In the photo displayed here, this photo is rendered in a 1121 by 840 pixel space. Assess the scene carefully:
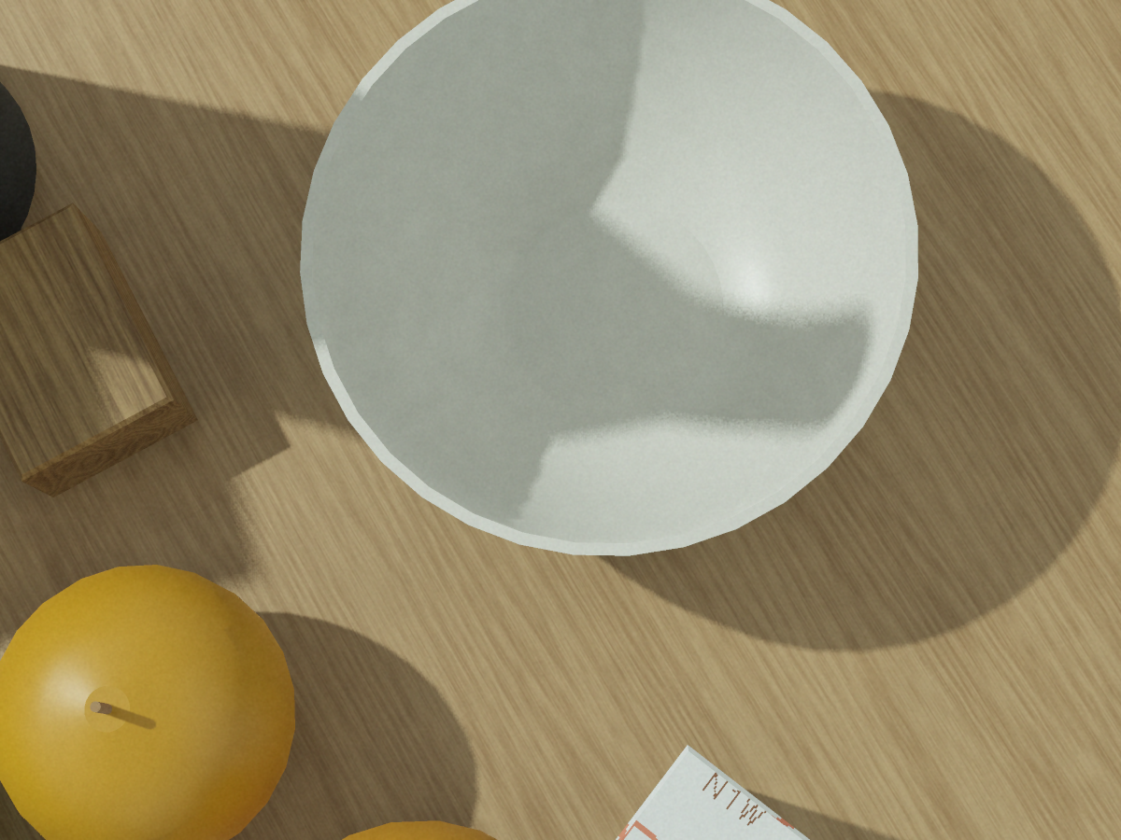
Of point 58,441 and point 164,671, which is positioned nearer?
point 164,671

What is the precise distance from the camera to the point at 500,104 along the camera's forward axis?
56.0 centimetres

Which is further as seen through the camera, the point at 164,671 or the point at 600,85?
the point at 600,85

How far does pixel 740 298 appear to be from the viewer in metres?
0.567

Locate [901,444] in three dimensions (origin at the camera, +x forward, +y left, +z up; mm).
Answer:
(563, -92, -7)

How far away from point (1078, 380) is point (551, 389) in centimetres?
14.3

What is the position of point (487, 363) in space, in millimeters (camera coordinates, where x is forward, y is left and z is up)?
(566, 20, 15)

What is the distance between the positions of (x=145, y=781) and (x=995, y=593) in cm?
22.6

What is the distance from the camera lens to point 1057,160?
1.887 ft

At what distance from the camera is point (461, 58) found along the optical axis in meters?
0.543

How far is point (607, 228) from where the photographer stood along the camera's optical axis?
574 mm

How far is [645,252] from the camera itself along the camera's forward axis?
57.2cm

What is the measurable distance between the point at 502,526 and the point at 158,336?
0.135 metres

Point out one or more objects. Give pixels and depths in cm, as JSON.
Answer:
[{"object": "block", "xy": [77, 357], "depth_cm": 54.6}]

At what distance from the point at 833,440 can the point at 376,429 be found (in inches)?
4.40

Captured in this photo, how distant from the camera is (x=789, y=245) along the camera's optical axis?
56.0cm

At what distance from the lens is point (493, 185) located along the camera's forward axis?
0.571 m
